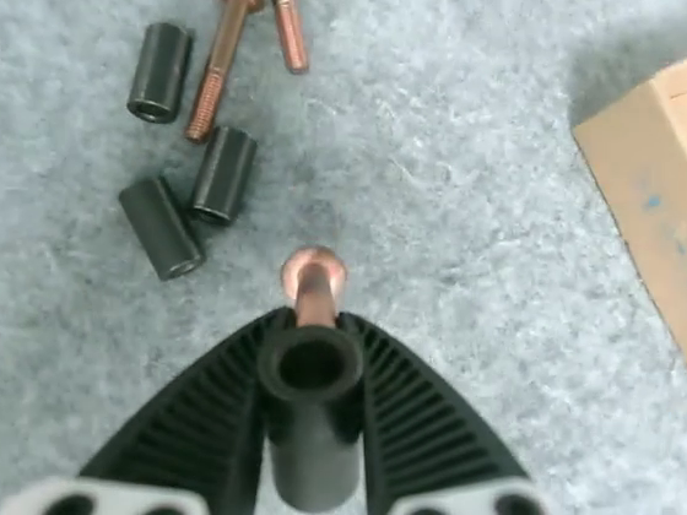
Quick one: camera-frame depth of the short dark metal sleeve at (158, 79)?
20.4 cm
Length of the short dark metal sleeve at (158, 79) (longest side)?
3.8 cm
